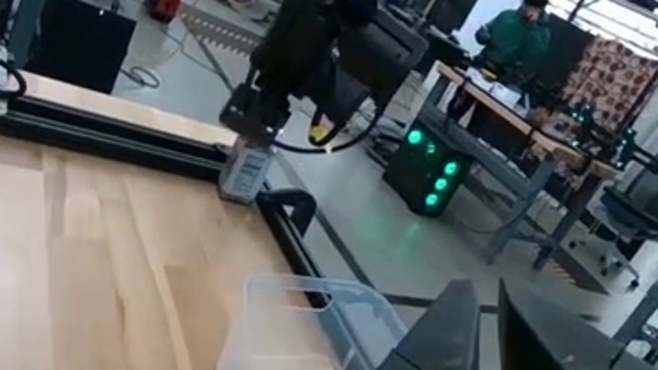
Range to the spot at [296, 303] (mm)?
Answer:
608 millimetres
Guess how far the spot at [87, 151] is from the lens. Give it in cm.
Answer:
69.4 centimetres
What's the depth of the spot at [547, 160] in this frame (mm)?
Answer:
3261 millimetres
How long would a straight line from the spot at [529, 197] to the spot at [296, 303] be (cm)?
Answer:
297.3 centimetres
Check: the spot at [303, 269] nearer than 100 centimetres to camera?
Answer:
Yep
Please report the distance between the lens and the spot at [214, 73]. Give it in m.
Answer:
4.167 metres
